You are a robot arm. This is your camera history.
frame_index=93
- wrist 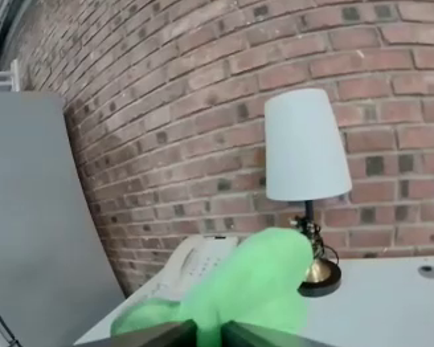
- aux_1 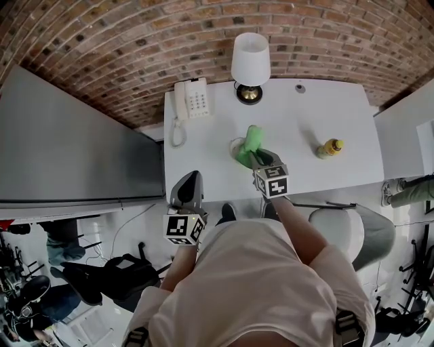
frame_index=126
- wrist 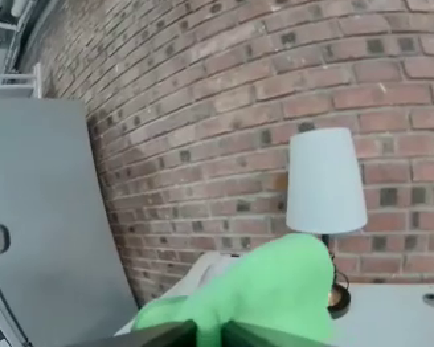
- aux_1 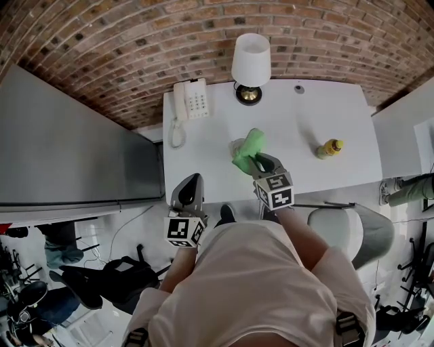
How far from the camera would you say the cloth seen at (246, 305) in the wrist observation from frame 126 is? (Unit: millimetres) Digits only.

96

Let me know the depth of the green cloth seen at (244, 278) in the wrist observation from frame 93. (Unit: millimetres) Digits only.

103

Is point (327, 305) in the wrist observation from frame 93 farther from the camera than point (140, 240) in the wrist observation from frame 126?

No

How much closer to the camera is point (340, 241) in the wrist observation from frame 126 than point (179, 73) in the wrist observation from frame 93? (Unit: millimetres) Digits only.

111

